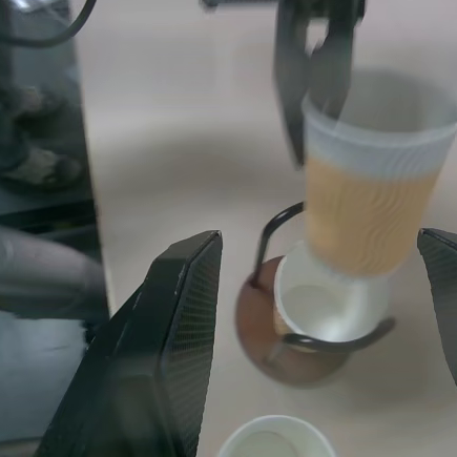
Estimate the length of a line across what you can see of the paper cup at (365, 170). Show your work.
Physical span: about 6.0 cm
Edges: (305, 147), (429, 195)
Span in the image = sqrt((429 - 305)^2 + (195 - 147)^2) = 133 px
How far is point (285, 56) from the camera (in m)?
0.172
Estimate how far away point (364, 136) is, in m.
0.160
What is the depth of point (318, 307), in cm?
34.1
